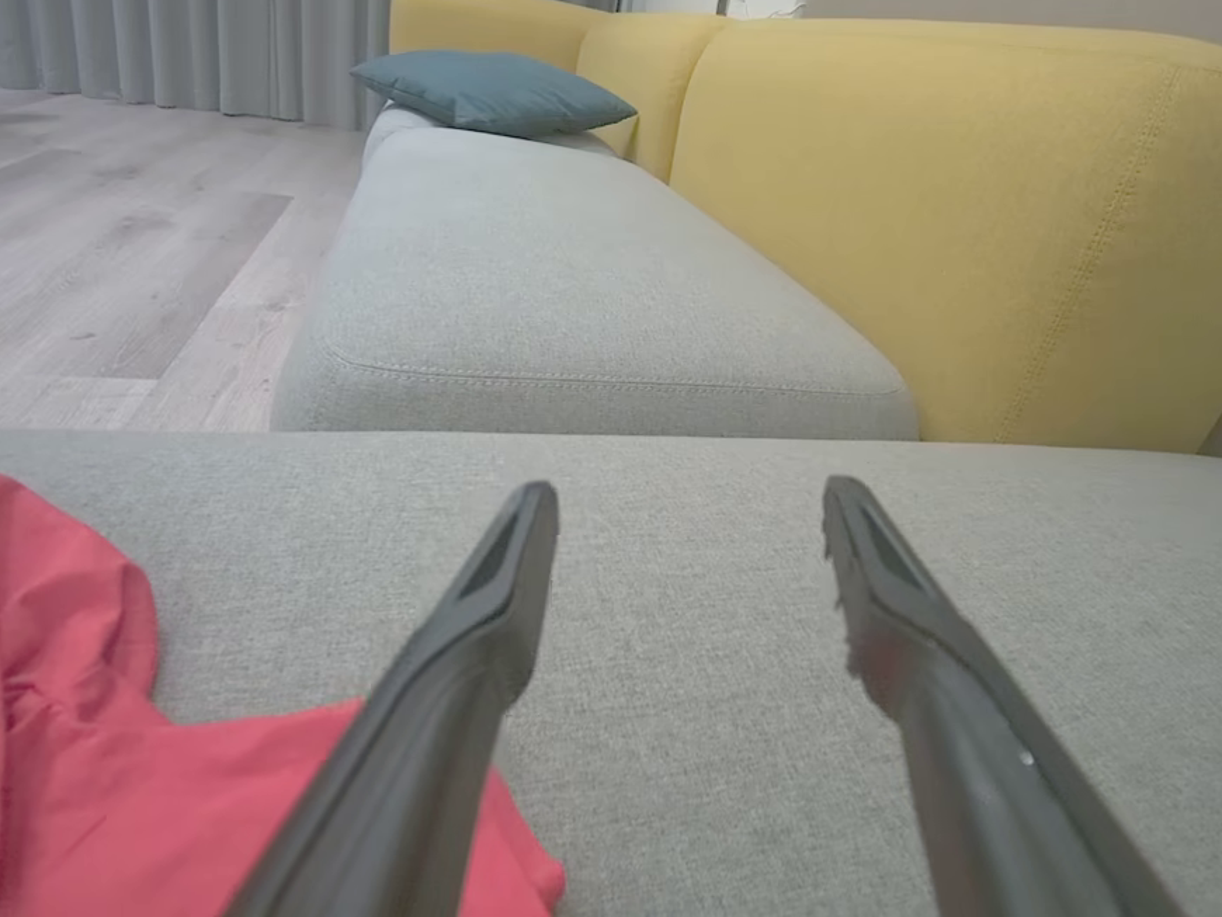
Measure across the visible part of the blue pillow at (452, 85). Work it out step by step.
True span ~ 65.7 cm
Endpoints: (351, 71), (635, 112)
Span in pixels = sqrt((635 - 351)**2 + (112 - 71)**2) = 287 px
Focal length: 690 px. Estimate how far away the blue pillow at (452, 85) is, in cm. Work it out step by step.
Depth = focal length * true span / span in pixels = 690 * 65.7 / 287 = 158.0 cm
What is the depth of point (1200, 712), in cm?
25.6
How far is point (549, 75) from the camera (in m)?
1.586
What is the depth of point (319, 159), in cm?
248.3
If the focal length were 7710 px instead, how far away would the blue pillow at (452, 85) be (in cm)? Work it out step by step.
Depth = focal length * true span / span in pixels = 7710 * 65.7 / 287 = 1765.0 cm
